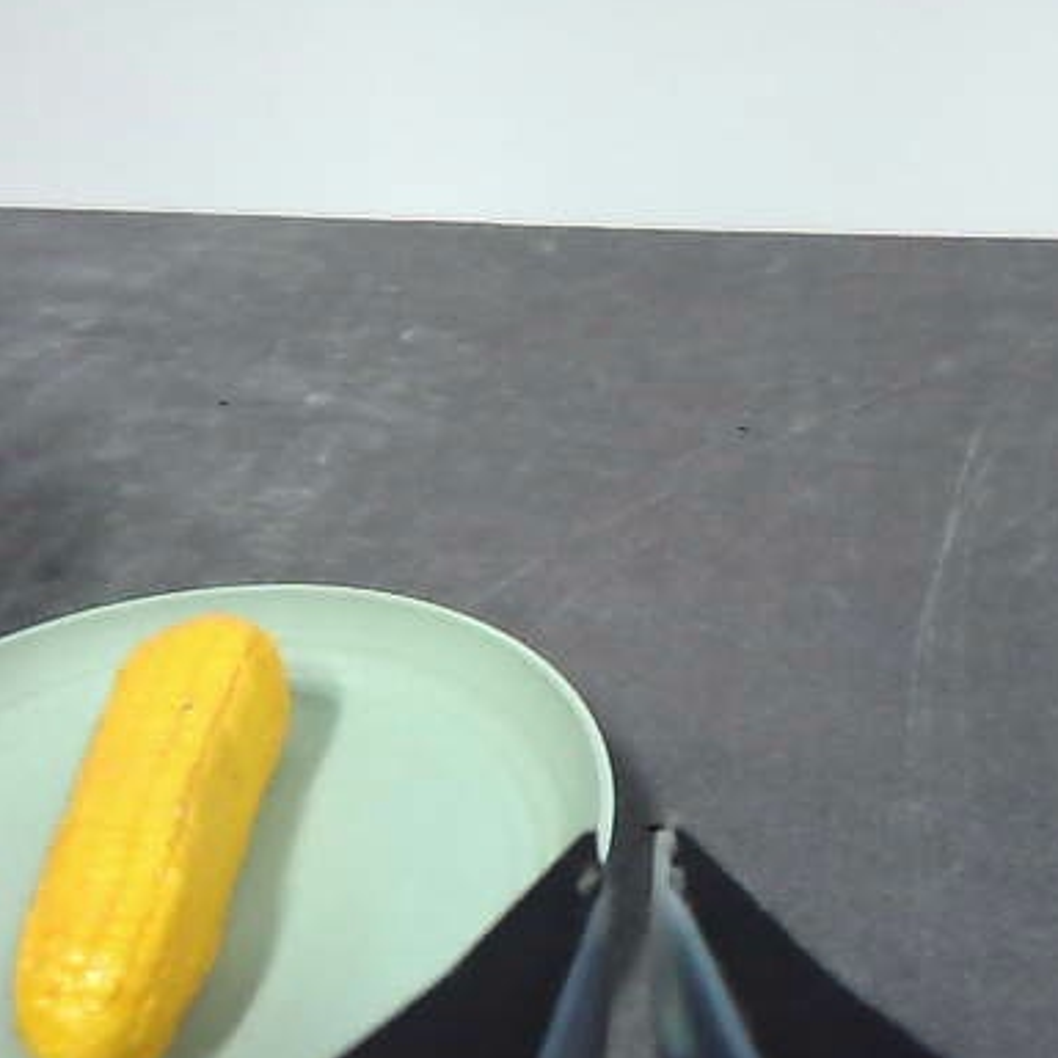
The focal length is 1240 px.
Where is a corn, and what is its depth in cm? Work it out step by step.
Location: (125, 927)
Edge pixels: (63, 819), (235, 877)
Size in the image = √((235 - 63)² + (877 - 819)²) = 182 px
True size ≈ 3.8 cm
Distance from the camera = focal length · true size / size in the image = 1240 · 3.8 / 182 = 25.9 cm
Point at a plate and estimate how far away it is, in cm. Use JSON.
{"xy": [442, 770], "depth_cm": 32.7}
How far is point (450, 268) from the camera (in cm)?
69.9
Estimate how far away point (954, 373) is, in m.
0.564
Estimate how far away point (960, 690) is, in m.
0.362
